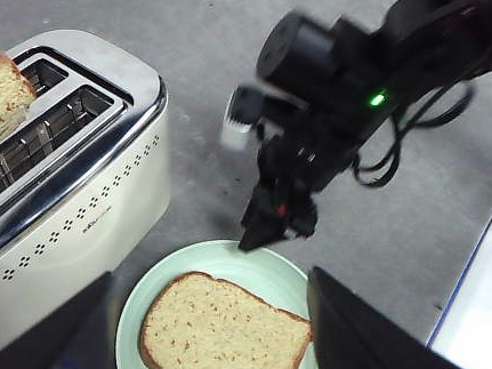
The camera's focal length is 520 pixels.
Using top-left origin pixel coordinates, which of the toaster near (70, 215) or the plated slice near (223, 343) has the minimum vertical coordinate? the toaster
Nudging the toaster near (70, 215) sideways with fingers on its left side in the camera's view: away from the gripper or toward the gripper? toward the gripper
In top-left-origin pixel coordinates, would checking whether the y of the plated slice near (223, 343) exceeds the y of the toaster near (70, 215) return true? yes
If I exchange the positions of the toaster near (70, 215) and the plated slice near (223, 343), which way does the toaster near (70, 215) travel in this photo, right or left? right
